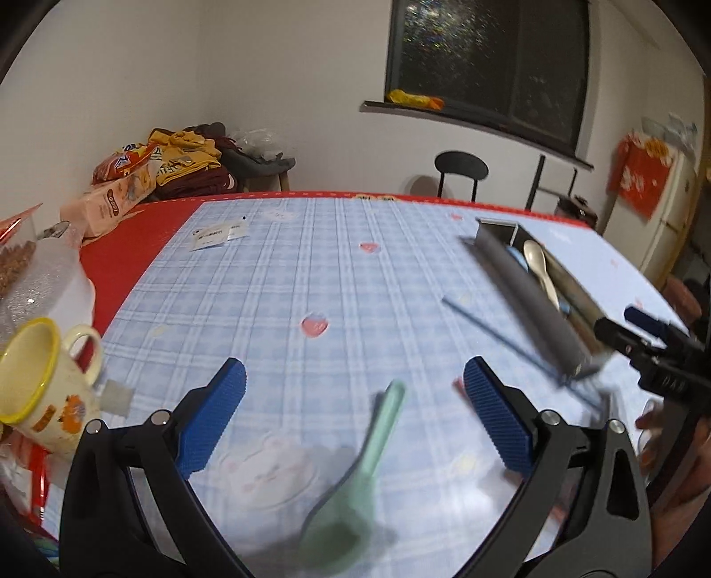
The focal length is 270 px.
If I drew a straight line from pixel x=211, y=77 to pixel x=210, y=227, how long would it be in inches?

The distance is about 40.1 inches.

So which is further, pixel x=515, y=297 or pixel x=513, y=487?

Pixel x=515, y=297 is further.

Distance from camera: which is greater, pixel x=211, y=77 or pixel x=497, y=167?

Pixel x=497, y=167 is deeper.

Measured from the camera, is pixel x=248, y=282 farther than pixel x=210, y=227?

no

In this picture, how far from the camera is pixel x=157, y=122 in inches?

About 24.9 inches from the camera.

What's the straight distance from pixel x=157, y=122 over to pixel x=497, y=167 in inches?

The distance is about 61.8 inches.

Please compute the straight-line distance between pixel x=513, y=487 and pixel x=248, y=282. (in inches)

It's about 12.7 inches.

